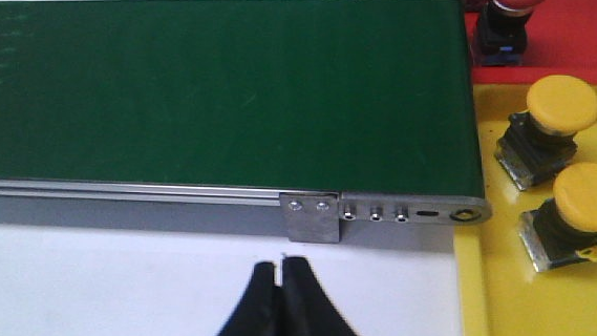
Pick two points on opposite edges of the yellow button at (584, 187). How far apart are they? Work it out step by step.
True span: about 3.6 cm
Endpoints: (584, 163), (584, 231)
Span in the image = 231 - 163 = 68 px
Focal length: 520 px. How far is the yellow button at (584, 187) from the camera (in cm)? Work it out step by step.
Distance = focal length * true span / span in the image = 520 * 3.6 / 68 = 27.5 cm
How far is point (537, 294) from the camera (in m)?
0.312
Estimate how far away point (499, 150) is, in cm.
35.1
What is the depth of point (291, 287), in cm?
9.7
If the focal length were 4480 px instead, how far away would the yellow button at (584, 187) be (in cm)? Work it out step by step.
Distance = focal length * true span / span in the image = 4480 * 3.6 / 68 = 237.2 cm
